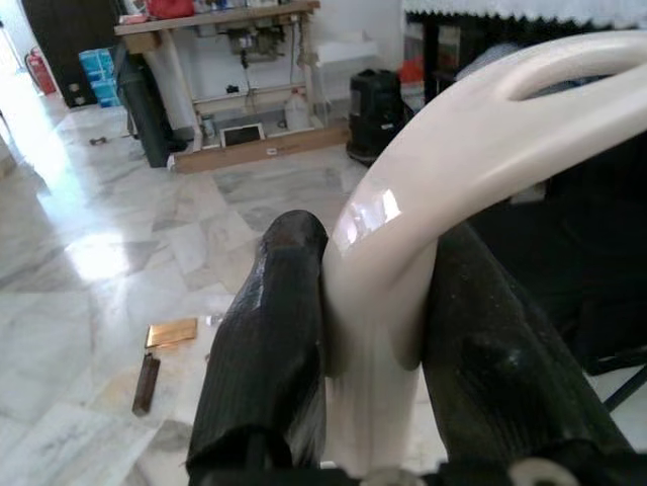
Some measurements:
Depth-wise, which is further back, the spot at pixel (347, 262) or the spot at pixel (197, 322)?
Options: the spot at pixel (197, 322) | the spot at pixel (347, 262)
the spot at pixel (197, 322)

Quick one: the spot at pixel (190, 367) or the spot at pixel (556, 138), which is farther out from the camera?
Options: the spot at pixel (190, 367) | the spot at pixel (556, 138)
the spot at pixel (190, 367)

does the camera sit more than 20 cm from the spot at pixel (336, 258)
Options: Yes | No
No

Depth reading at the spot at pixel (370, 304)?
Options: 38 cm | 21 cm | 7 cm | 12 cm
7 cm

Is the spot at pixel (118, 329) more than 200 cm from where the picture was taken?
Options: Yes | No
No

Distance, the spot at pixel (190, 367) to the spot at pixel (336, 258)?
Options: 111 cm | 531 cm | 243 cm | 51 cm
111 cm

